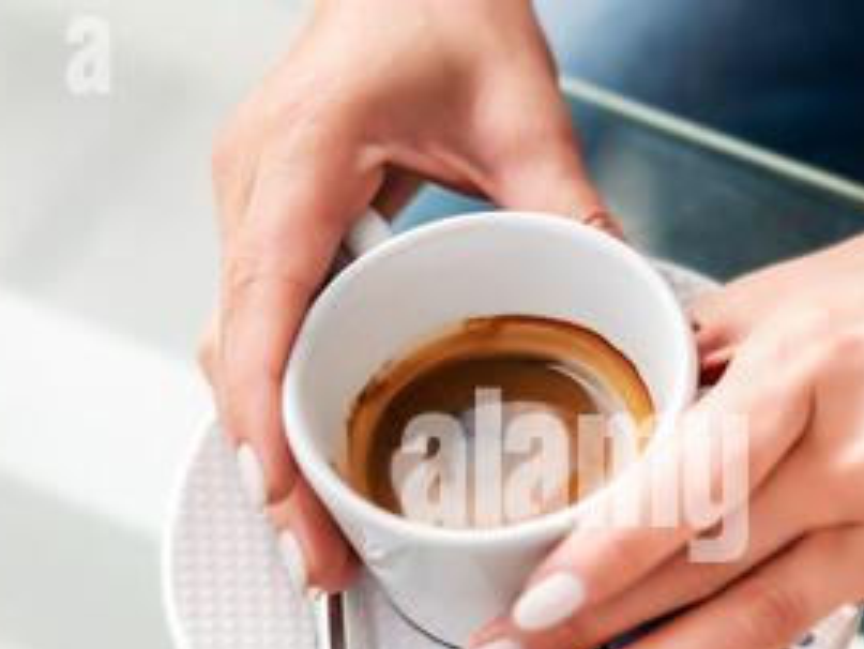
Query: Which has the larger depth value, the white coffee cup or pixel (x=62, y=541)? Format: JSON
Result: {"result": "pixel (x=62, y=541)"}
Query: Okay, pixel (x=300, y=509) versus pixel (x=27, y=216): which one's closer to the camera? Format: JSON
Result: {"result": "pixel (x=300, y=509)"}
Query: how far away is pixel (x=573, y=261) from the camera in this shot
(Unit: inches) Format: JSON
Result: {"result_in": 21}
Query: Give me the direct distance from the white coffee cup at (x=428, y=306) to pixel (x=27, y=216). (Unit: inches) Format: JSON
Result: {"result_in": 7}
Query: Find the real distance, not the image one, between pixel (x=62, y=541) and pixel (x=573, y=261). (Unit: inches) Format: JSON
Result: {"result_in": 7}
